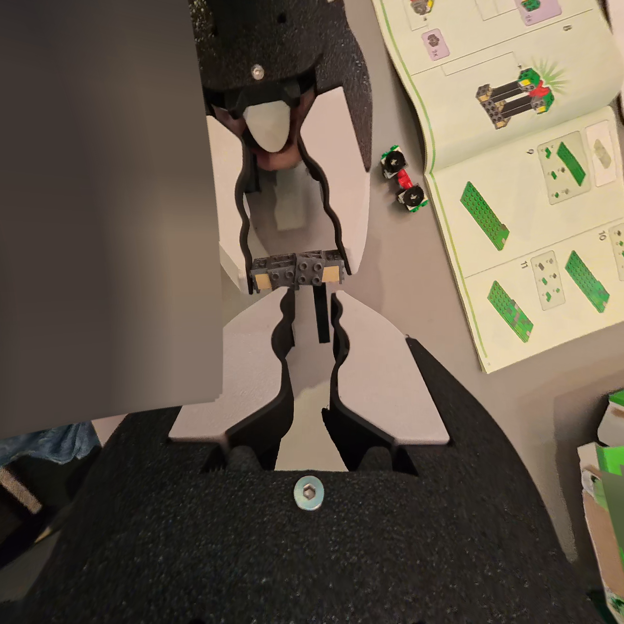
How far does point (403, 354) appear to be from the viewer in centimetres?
8.7

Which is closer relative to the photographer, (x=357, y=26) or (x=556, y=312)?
(x=357, y=26)

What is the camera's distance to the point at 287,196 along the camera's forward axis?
0.760 feet

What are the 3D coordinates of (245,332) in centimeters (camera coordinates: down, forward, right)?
(0.8, 9.6, -2.4)

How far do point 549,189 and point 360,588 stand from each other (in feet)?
1.078

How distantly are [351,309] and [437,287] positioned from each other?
174mm

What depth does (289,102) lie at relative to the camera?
0.132 m

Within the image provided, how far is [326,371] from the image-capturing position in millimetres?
253

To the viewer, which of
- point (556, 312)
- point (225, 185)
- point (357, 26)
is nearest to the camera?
point (225, 185)

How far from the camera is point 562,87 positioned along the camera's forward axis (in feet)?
0.709

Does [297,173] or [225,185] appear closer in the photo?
[225,185]

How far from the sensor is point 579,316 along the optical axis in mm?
257

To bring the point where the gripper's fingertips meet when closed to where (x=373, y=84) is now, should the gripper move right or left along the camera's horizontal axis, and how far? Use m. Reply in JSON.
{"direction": "right", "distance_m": 0.053}

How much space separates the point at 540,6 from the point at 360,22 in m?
0.151

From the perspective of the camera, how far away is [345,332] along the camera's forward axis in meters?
0.097

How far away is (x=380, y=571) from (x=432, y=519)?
13mm

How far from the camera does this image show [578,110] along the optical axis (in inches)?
8.94

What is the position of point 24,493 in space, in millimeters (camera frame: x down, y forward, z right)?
(327, 472, -518)

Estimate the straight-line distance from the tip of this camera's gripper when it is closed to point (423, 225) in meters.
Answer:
0.158

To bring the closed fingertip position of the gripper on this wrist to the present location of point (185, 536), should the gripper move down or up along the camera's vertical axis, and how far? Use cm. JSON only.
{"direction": "down", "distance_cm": 4.7}

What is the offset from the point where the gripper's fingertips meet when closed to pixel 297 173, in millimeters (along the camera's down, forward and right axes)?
(-112, 86, -13)

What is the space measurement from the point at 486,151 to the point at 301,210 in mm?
173

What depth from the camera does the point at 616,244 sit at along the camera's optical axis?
250mm

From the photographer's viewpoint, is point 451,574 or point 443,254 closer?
point 451,574

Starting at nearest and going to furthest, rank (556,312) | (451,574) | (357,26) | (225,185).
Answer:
(451,574) < (225,185) < (357,26) < (556,312)

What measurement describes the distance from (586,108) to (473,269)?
165mm

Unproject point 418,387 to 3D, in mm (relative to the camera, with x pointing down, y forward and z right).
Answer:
(22, 75, 31)
